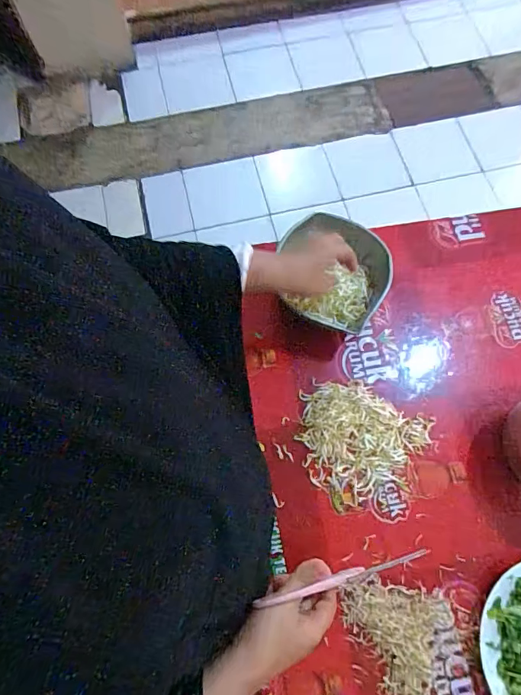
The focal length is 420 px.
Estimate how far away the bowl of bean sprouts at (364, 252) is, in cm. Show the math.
Endpoints: (336, 215), (336, 330)
Physical size: about 17.9 cm
Size in the image = 330 - 215 = 115 px
Depth = focal length * physical size / size in the image = 420 * 17.9 / 115 = 65.4 cm
